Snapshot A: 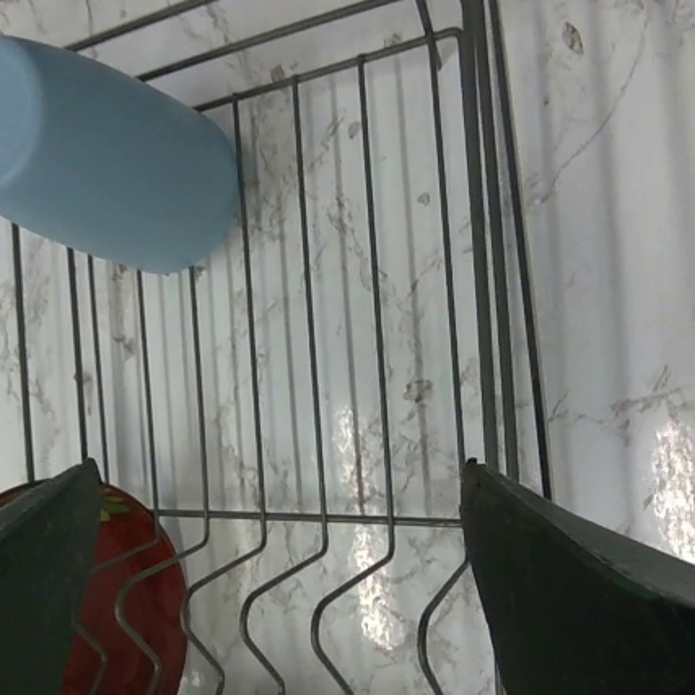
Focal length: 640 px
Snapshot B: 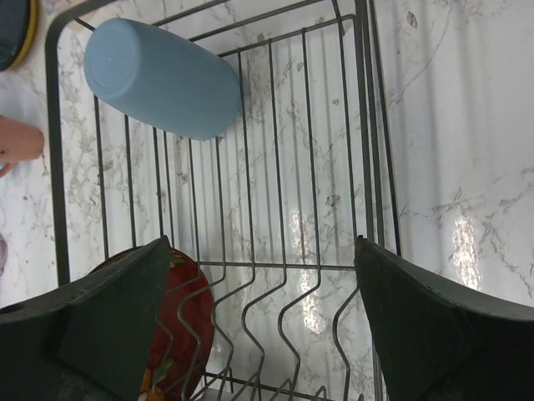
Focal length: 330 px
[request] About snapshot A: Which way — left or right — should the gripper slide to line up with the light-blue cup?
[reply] left
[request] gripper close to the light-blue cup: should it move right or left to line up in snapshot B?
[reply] left
